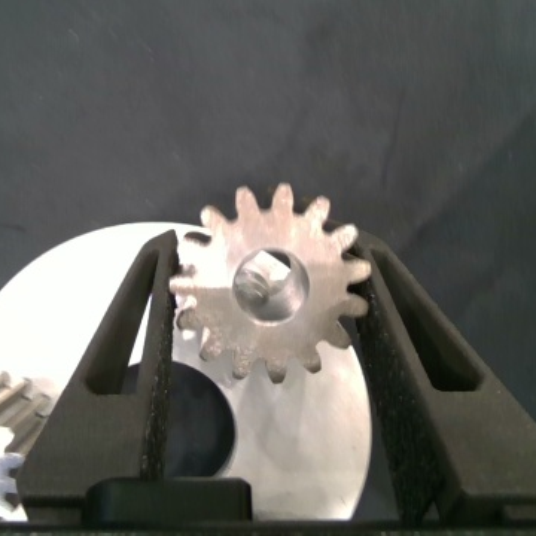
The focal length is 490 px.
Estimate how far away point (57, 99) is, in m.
0.157
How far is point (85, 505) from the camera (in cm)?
6.4
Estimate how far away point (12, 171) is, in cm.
15.9
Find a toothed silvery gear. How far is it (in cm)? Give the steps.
Pixel: (283, 246)
Endpoints: (231, 354), (320, 196)
Apparent size = sqrt((320 - 231)**2 + (354 - 196)**2) = 181 px
Actual size ~ 3.7 cm
Depth = focal length * actual size / apparent size = 490 * 3.7 / 181 = 10.0 cm
